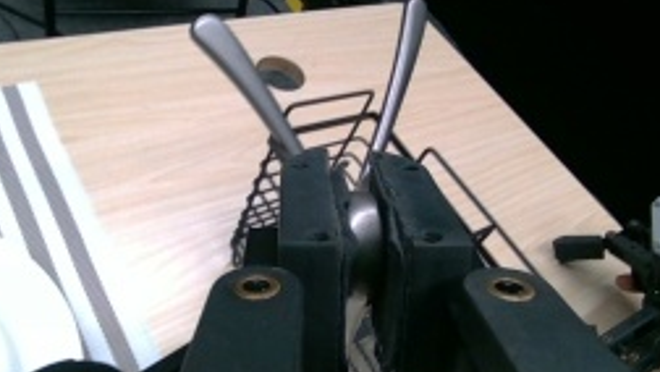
Comparing the surface at 459,234 with the surface at 124,362, the object at greater depth is the surface at 124,362.
The distance from the camera to the surface at 208,1 comes out to 160.5 centimeters.
The surface at 446,95 sits 61.9 centimeters from the camera.
